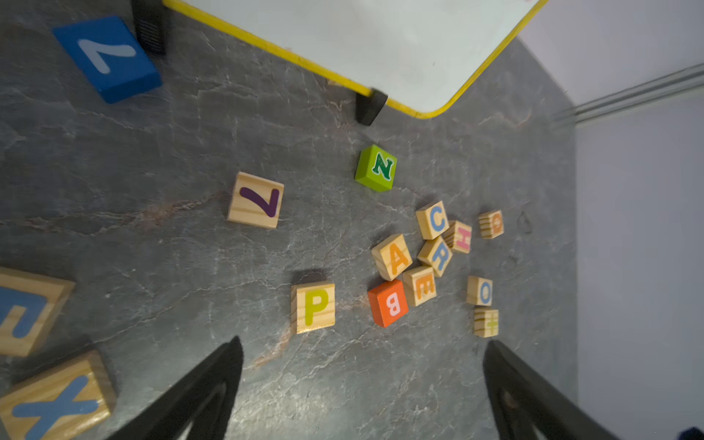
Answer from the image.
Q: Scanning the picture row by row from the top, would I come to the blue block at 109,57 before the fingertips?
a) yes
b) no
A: a
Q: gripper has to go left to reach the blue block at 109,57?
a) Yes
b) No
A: a
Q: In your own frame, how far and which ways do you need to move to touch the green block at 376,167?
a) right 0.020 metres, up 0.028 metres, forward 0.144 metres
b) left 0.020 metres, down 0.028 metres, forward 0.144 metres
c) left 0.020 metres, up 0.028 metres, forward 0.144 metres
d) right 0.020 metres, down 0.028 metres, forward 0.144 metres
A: a
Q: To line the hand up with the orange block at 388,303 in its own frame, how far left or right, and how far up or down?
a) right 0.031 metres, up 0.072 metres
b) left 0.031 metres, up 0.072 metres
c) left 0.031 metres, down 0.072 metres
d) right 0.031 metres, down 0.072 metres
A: d
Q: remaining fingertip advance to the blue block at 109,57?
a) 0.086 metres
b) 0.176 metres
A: a
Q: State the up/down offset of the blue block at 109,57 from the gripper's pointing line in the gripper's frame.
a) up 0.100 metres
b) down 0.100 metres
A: a
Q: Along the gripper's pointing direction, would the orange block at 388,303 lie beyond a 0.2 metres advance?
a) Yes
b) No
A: b
